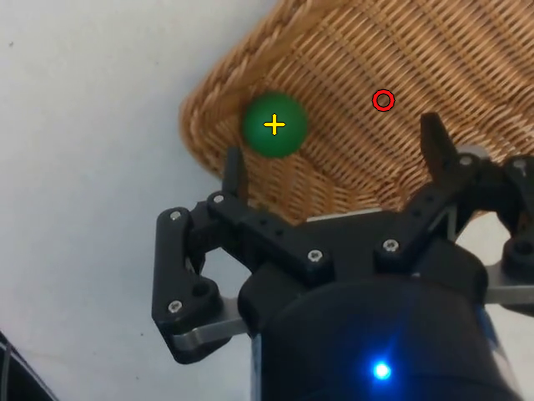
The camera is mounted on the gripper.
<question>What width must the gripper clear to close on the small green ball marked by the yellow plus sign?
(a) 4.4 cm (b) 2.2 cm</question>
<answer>(a) 4.4 cm</answer>
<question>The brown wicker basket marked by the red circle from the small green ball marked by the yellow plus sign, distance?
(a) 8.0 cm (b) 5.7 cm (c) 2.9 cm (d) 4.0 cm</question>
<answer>(a) 8.0 cm</answer>
